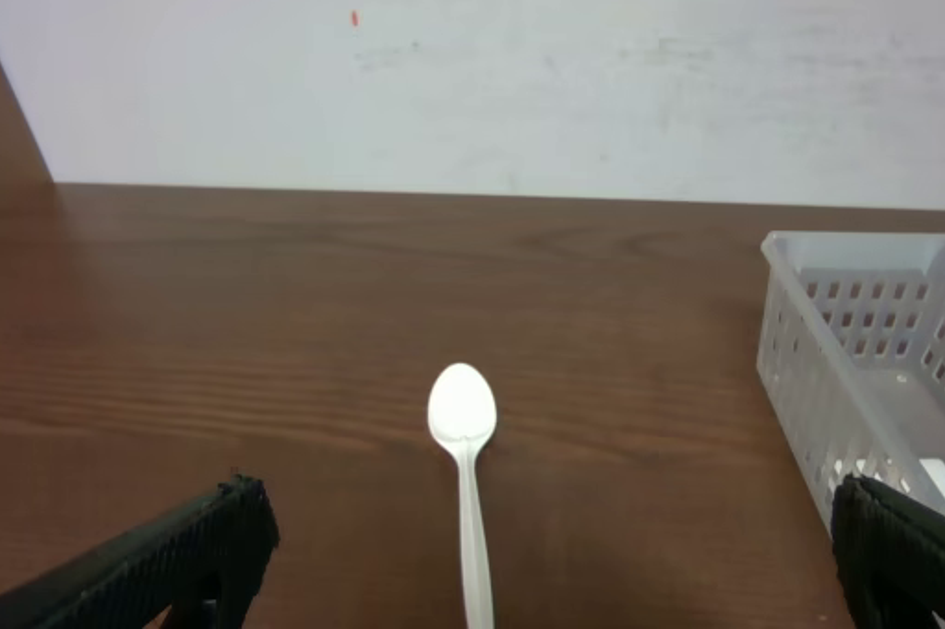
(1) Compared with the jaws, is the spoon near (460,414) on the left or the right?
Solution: left
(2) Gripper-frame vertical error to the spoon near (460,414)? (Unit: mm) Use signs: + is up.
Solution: -131
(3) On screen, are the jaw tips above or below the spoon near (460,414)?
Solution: below
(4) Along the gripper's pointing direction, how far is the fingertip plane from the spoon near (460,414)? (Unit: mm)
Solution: 198
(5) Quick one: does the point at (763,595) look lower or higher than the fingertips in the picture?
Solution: lower
